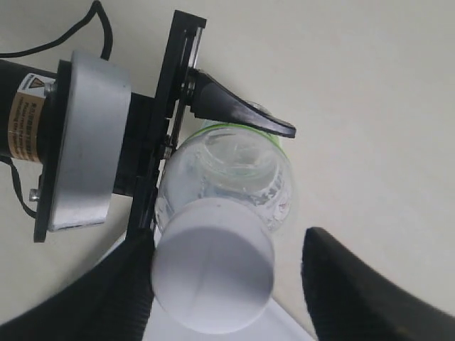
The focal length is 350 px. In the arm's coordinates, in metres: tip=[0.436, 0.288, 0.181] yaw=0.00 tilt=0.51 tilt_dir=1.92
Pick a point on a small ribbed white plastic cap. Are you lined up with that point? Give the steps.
Small ribbed white plastic cap: at (214, 273)
Where the gripper would land: (231, 253)
Offset right in the image ≈ 0.000 m
Offset up in the image ≈ -0.001 m
Image right, in the arm's axes = (cos(yaw), sin(yaw)) = (cos(0.00), sin(0.00)) = (1.000, 0.000)
Image up, in the arm's axes = (-sin(yaw), cos(yaw)) = (0.000, 1.000)
Move = offset right · image right + offset up · image up = 0.000 · (1.000, 0.000) + (-0.001) · (0.000, 1.000) = (0.000, -0.001) m
New position = tip + move = (0.436, 0.288) + (0.000, -0.001) = (0.436, 0.287) m
Length of the move = √(0.000² + (-0.001)²) = 0.001 m
Lined up (within 0.02 m)? 0.001 < 0.02, so yes
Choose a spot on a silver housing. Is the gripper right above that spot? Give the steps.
Silver housing: at (82, 142)
Where the gripper would land: (231, 253)
Offset right in the image ≈ -0.055 m
Offset up in the image ≈ 0.038 m
Image right, in the arm's axes = (cos(yaw), sin(yaw)) = (cos(0.00), sin(0.00)) = (1.000, 0.000)
Image up, in the arm's axes = (-sin(yaw), cos(yaw)) = (0.000, 1.000)
Move = offset right · image right + offset up · image up = -0.055 · (1.000, 0.000) + 0.038 · (0.000, 1.000) = (-0.055, 0.038) m
New position = tip + move = (0.436, 0.288) + (-0.055, 0.038) = (0.381, 0.326) m
Length of the move = √((-0.055)² + 0.038²) = 0.067 m
Lined up (within 0.02 m)? 0.067 ≥ 0.02, so no
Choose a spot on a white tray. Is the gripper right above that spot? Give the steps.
White tray: at (288, 330)
Where the gripper would land: (231, 253)
Offset right in the image ≈ 0.021 m
Offset up in the image ≈ -0.091 m
Image right, in the arm's axes = (cos(yaw), sin(yaw)) = (cos(0.00), sin(0.00)) = (1.000, 0.000)
Image up, in the arm's axes = (-sin(yaw), cos(yaw)) = (0.000, 1.000)
Move = offset right · image right + offset up · image up = 0.021 · (1.000, 0.000) + (-0.091) · (0.000, 1.000) = (0.021, -0.091) m
New position = tip + move = (0.436, 0.288) + (0.021, -0.091) = (0.457, 0.197) m
Length of the move = √(0.021² + (-0.091)²) = 0.093 m
Lined up (within 0.02 m)? 0.093 ≥ 0.02, so no
